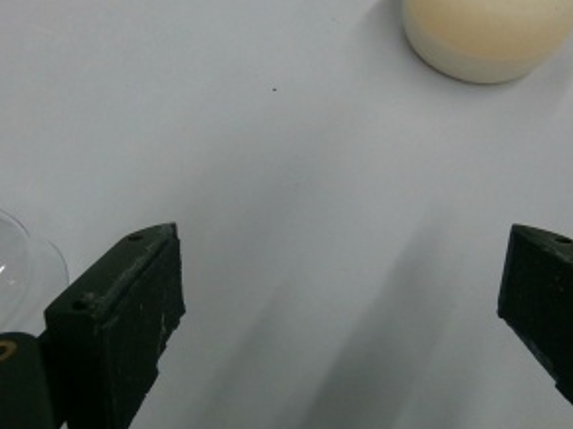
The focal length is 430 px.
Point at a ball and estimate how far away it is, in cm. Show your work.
Location: (494, 24)
Opposite edges: (406, 34), (568, 34)
Span in pixels = 568 − 406 = 162 px
Physical span ≈ 5.7 cm
Distance = focal length × physical span ÷ span in pixels = 430 × 5.7 ÷ 162 = 15.1 cm
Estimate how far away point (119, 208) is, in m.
0.15
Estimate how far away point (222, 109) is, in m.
0.17
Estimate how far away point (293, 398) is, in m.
0.13
